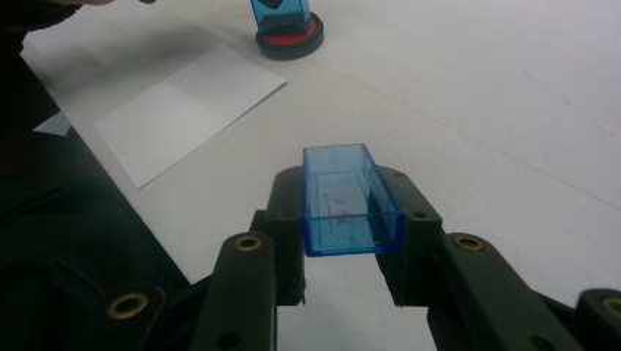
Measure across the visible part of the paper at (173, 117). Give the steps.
Actual size ≈ 14.9 cm
Edges: (116, 156), (254, 64)
Size in pixels = √((254 − 116)² + (156 − 64)²) = 166 px
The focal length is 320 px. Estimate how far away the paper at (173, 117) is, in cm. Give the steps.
Depth = focal length × actual size ÷ size in pixels = 320 × 14.9 ÷ 166 = 28.7 cm
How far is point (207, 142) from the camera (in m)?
0.259
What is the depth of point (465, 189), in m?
0.201
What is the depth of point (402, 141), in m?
0.231
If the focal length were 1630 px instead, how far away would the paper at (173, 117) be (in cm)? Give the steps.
Depth = focal length × actual size ÷ size in pixels = 1630 × 14.9 ÷ 166 = 146.3 cm
